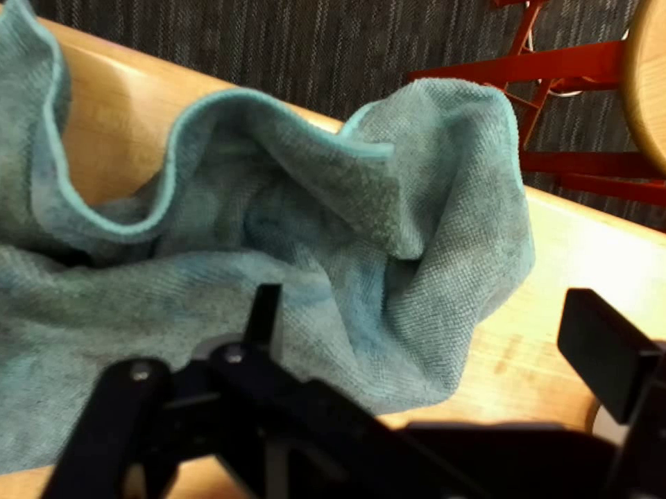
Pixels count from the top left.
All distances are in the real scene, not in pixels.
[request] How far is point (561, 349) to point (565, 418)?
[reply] 177 mm
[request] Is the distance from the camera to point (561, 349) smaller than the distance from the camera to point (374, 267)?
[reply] yes
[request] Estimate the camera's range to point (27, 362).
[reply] 199 mm
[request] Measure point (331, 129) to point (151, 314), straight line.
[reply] 114 mm
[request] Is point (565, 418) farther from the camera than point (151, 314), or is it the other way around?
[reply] point (565, 418)
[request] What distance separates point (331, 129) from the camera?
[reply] 236 mm
